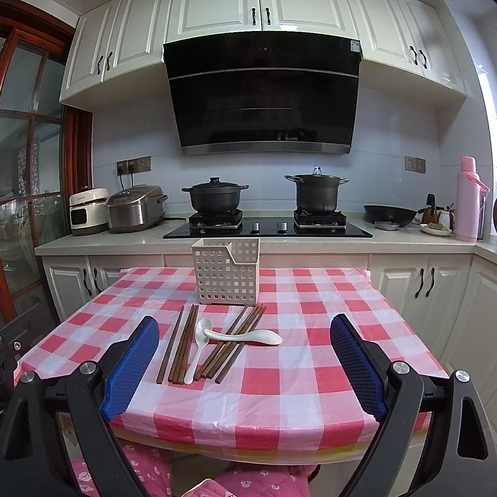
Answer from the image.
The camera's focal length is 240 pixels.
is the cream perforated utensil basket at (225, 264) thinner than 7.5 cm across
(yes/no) no
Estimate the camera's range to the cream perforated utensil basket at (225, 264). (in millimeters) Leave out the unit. 526
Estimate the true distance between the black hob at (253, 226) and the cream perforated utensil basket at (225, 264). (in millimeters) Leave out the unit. 379
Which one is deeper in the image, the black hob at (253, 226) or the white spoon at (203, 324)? black hob
